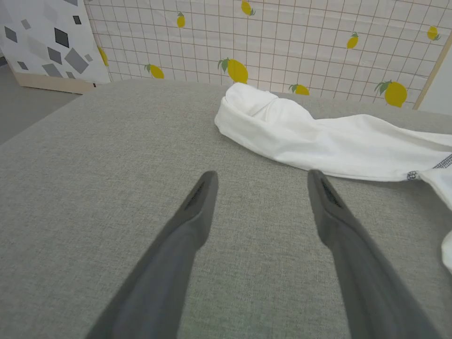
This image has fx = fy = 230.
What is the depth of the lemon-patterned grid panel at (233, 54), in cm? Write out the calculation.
Physical span: about 123.0 cm
Edge pixels: (105, 54), (439, 54)
Apparent span = 439 - 105 = 334 px
Distance = focal length * physical span / apparent span = 230 * 123.0 / 334 = 84.7 cm
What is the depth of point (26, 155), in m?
0.24
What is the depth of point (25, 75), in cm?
104.9
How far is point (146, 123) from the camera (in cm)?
28.2
